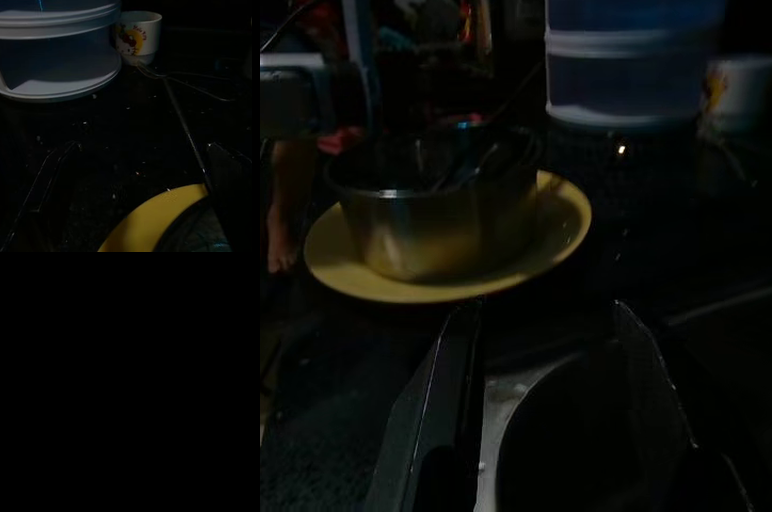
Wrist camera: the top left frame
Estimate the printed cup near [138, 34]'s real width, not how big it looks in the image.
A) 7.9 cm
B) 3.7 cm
A
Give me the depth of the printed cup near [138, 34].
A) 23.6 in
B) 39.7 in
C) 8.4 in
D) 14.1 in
D
